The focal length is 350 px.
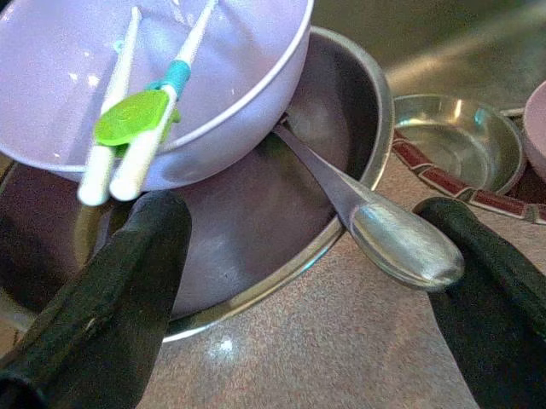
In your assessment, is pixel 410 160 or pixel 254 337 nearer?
pixel 254 337

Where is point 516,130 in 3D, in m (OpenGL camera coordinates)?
(0.208, 0.064, -0.292)

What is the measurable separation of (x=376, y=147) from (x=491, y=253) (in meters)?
0.06

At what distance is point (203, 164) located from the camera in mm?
117

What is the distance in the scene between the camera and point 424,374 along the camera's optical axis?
0.338 feet

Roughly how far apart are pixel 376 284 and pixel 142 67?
0.525 feet

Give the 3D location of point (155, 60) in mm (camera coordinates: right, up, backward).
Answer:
(-65, 78, -185)

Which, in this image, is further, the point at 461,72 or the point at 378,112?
the point at 461,72

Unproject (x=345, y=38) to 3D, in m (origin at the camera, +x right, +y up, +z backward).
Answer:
(0.032, 0.077, -0.159)

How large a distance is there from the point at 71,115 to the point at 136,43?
53 millimetres

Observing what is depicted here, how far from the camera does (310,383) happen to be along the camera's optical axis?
4.29 inches

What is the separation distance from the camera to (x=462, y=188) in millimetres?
137

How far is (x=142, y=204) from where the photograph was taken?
0.309 feet

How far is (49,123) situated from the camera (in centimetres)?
15.1

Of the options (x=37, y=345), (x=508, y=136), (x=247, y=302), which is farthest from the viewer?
(x=508, y=136)

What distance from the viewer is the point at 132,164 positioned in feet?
0.28

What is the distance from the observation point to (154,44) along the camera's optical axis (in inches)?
7.29

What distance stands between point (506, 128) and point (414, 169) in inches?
8.51

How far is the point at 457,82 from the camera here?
14.60 inches

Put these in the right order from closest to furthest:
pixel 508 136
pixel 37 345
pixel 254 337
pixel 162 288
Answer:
pixel 37 345, pixel 162 288, pixel 254 337, pixel 508 136

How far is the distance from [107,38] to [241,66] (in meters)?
0.07

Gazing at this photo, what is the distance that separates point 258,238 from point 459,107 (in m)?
0.29
